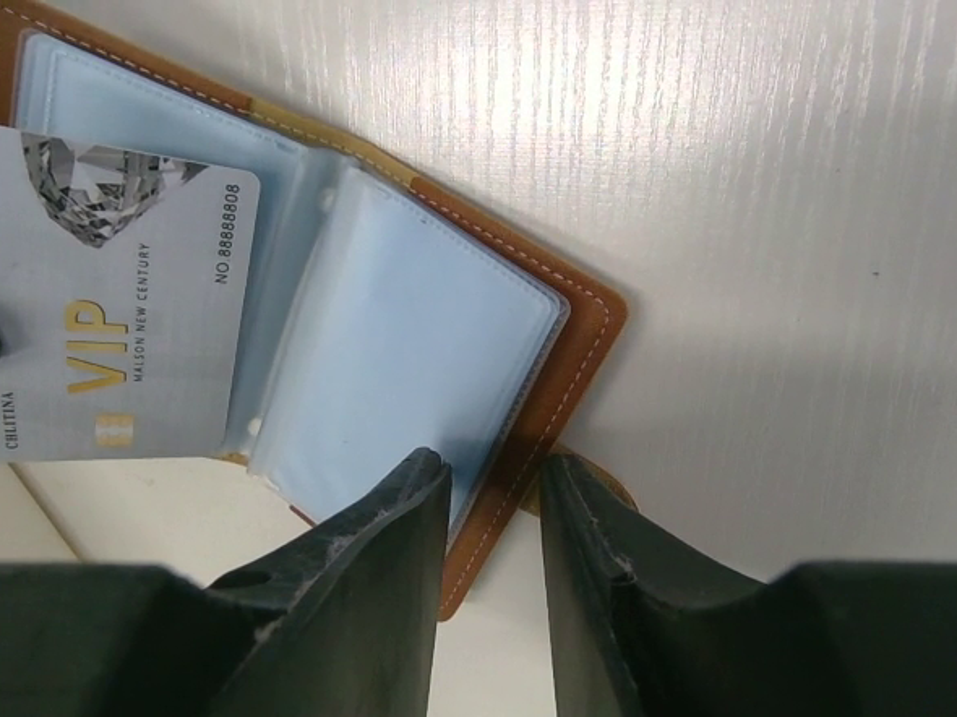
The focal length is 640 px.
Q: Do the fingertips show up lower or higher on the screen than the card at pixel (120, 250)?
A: Lower.
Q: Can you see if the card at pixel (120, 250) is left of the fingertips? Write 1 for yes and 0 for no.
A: 1
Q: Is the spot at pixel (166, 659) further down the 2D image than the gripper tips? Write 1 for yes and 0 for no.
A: 1.
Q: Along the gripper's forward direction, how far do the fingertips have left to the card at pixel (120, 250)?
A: 33 mm.
